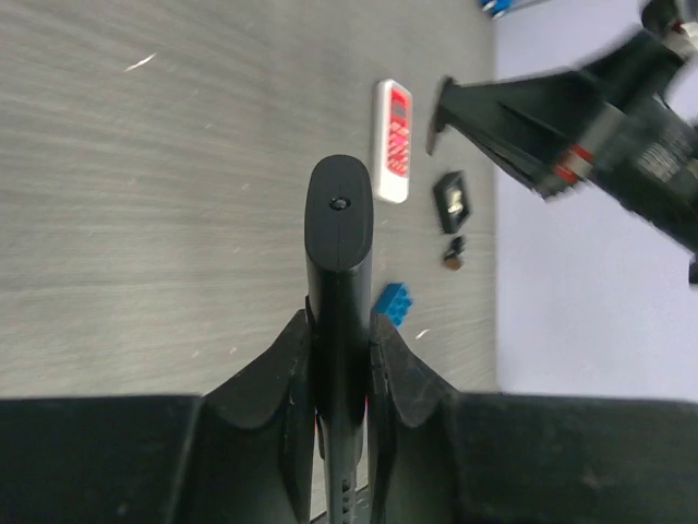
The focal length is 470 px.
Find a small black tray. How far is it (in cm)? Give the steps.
Position in the image: (450, 195)
Edges: (445, 174), (459, 228)
Span in pixels = √((459 − 445)² + (228 − 174)²) = 56 px
Real span ≈ 7.9 cm
Depth = focal length × real span / span in pixels = 470 × 7.9 / 56 = 66.3 cm
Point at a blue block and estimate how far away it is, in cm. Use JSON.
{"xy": [396, 302], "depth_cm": 53.0}
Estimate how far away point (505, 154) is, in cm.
28.8
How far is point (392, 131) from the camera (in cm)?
53.4
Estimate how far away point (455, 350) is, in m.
0.701
